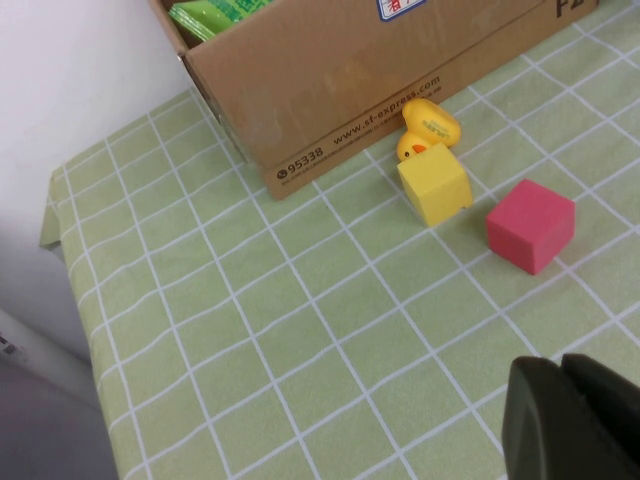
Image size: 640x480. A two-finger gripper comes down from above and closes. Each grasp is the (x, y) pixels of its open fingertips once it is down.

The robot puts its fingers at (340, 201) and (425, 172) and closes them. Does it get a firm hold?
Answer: No

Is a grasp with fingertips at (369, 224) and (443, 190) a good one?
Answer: No

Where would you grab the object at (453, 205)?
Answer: [[399, 212], [473, 177]]

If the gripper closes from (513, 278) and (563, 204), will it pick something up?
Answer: Yes

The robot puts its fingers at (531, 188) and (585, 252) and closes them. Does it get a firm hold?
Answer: Yes

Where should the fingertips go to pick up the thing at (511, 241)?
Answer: [[511, 280], [588, 216]]

